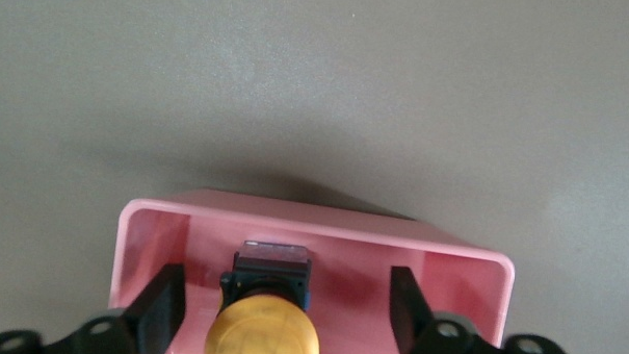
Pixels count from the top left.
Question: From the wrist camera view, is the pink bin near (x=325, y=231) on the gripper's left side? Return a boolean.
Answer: False

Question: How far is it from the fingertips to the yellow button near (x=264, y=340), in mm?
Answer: 34

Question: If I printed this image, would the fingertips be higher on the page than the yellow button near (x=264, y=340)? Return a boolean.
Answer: True

